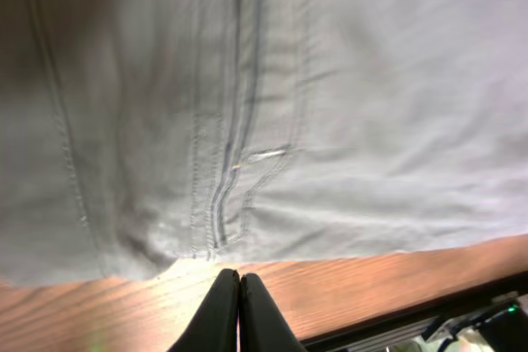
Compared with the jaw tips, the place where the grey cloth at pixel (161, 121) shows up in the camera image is higher.
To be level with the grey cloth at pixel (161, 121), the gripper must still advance 2.6in.
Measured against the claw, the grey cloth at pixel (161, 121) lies left.
